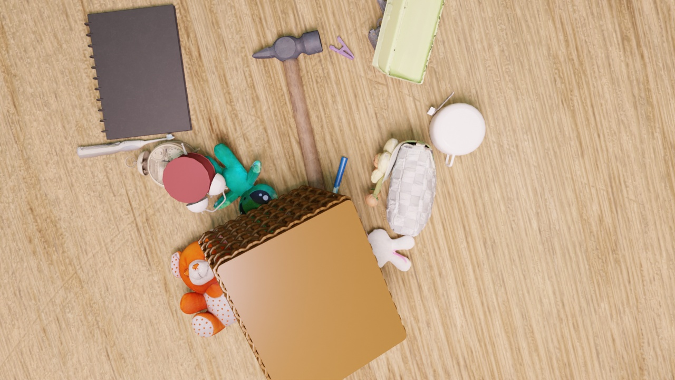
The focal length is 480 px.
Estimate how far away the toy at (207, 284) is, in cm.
90.2
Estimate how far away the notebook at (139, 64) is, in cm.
90.5
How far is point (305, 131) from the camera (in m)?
0.883
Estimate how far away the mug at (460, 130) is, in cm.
88.3
